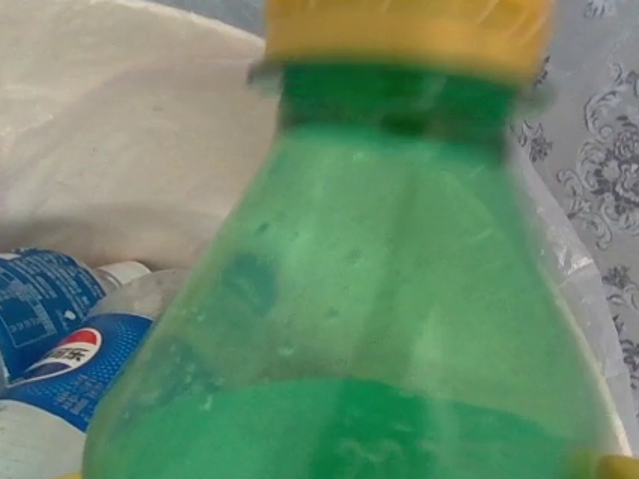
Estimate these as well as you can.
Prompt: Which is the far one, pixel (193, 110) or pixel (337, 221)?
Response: pixel (193, 110)

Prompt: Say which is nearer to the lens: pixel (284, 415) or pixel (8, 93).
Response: pixel (284, 415)

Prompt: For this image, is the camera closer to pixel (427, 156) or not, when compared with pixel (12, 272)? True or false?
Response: true

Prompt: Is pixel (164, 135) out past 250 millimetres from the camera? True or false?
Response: false

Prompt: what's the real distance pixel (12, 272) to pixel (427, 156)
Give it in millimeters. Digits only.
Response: 162

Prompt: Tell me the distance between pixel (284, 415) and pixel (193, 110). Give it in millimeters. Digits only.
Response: 129

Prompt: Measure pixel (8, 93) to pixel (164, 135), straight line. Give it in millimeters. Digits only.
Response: 44

